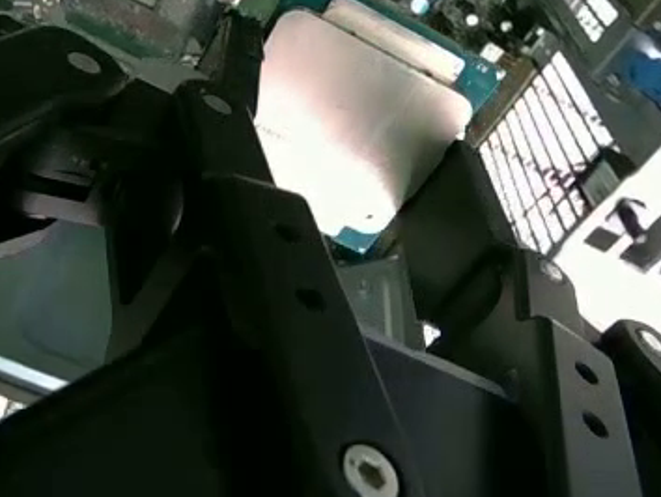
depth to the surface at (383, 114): 14.7 centimeters.
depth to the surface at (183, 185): 9.9 centimeters.
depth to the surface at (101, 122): 10.4 centimeters.
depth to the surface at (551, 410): 9.0 centimeters.
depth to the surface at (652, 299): 46.5 centimeters.
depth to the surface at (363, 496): 6.6 centimeters.
